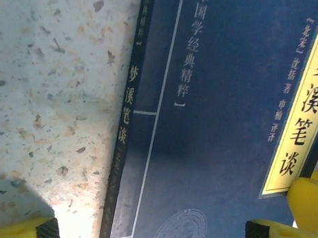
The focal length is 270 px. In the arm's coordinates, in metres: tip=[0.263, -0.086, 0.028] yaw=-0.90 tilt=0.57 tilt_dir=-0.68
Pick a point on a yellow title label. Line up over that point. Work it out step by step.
Yellow title label: pixel (311, 107)
Spot straight below the gripper: (133, 213)
Gap right in the image ≈ 0.102 m
Gap up in the image ≈ 0.030 m
Image right, in the arm's axes = (cos(yaw), sin(yaw)) = (cos(-0.90), sin(-0.90)) = (0.622, -0.783)
Image up, in the arm's axes = (-sin(yaw), cos(yaw)) = (0.783, 0.622)
Move = gap right × image right + gap up × image up = 0.102 × (0.622, -0.783) + 0.030 × (0.783, 0.622) = (0.087, -0.061) m
Target = tip + move = (0.263, -0.086) + (0.087, -0.061) = (0.350, -0.147) m
Distance to move = √(0.087² + (-0.061)²) = 0.106 m
Lined up to begin with (within 0.02 m)? 0.106 ≥ 0.02, so no
